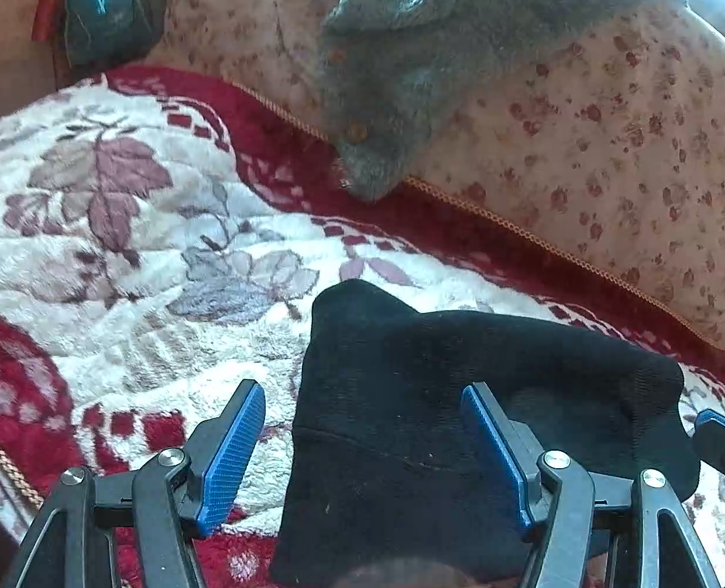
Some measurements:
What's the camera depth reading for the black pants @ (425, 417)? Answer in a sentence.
The depth is 151 mm.

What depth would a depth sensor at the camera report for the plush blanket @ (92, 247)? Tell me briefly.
About 242 mm from the camera.

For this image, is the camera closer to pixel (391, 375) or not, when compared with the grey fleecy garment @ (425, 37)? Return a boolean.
True

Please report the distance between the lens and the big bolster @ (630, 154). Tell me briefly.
374 mm from the camera.

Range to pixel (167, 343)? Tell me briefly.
Roughly 233 mm.

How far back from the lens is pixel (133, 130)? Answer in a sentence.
The depth is 304 mm.

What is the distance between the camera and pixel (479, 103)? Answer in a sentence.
I'd say 413 mm.

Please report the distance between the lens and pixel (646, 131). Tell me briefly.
Roughly 359 mm.

